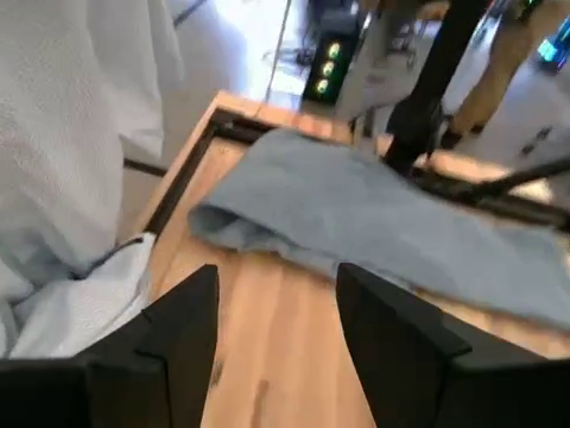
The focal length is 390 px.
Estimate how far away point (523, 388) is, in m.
0.045
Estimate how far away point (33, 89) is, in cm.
30.8
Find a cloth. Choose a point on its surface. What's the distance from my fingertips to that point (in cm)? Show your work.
Where the fingertips would meet: pixel (283, 284), depth ≈ 11.0 cm
Cloth: pixel (311, 202), depth ≈ 59.8 cm
Forward = object depth - fingertip depth = 59.8 - 11.0 = 48.8 cm
Right of the fingertips ≈ 8.9 cm
Down from the fingertips ≈ -4.2 cm
Distance = sqrt(forward^2 + right^2 + down^2) = sqrt(48.8^2 + 8.9^2 + (-4.2)^2) = 49.8 cm
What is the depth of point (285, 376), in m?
0.452
